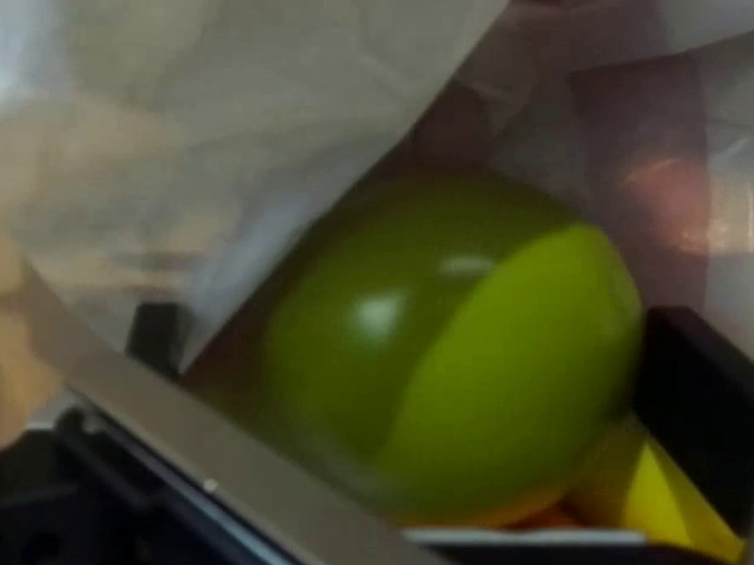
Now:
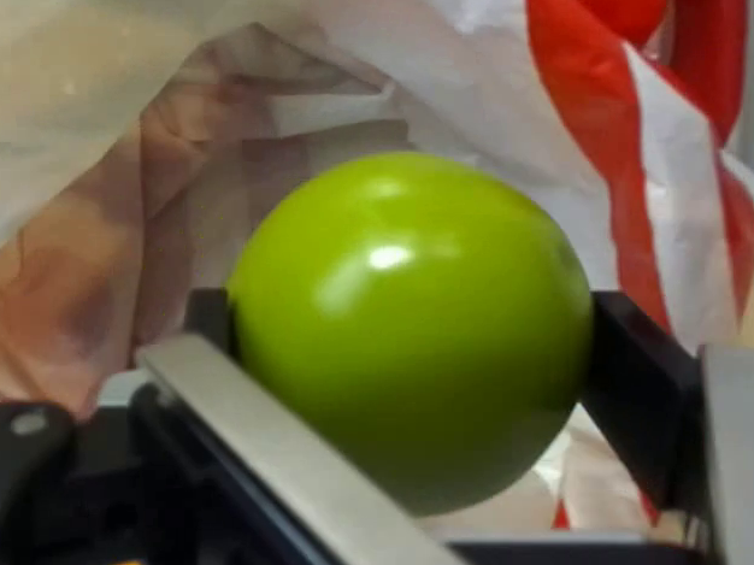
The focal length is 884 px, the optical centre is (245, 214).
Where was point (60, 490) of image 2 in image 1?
on the gripper
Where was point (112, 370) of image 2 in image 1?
hidden
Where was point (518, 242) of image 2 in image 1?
moved
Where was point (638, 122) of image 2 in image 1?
out of view
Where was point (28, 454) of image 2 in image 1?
on the gripper
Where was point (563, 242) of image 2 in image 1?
moved
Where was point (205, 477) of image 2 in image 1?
on the gripper
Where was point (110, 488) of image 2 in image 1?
on the gripper
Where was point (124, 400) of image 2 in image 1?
on the gripper
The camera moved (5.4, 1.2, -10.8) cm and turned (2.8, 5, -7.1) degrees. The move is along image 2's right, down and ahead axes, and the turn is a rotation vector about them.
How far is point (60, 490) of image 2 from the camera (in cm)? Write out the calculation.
Match in image 1: it moves with the camera, so can't triangulate
Depth by eye: about 10.6 cm
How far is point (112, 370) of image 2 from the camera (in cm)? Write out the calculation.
Match in image 1: hidden, so can't triangulate
Depth by eye: about 31.4 cm
